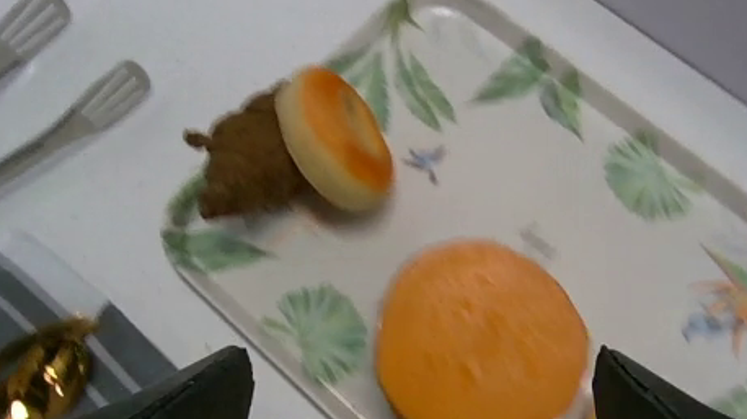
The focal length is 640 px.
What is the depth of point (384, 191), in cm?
42.2
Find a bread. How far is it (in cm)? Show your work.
Location: (330, 129)
Edges: (300, 71), (369, 209)
Size in the image = √((369 − 300)² + (209 − 71)²) = 154 px
Actual size ≈ 9.6 cm
Depth = focal length × actual size ÷ size in the image = 640 × 9.6 ÷ 154 = 39.9 cm
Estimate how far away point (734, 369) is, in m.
0.422
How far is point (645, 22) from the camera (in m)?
0.504
